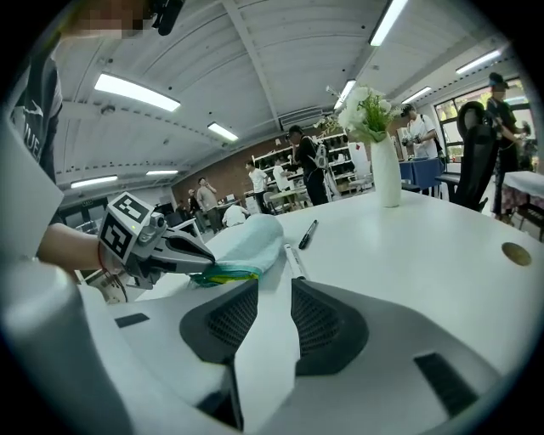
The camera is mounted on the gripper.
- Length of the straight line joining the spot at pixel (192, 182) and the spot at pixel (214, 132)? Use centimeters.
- Roughly 265.1 centimeters in a straight line.
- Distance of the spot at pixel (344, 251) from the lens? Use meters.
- Approximately 0.200 meters.
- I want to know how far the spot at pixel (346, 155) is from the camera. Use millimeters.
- About 3449 millimeters.
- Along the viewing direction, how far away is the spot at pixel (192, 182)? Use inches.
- The camera is 193.5 inches from the spot at pixel (192, 182).
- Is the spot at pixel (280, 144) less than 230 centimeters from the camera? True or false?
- False
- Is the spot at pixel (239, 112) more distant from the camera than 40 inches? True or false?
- True
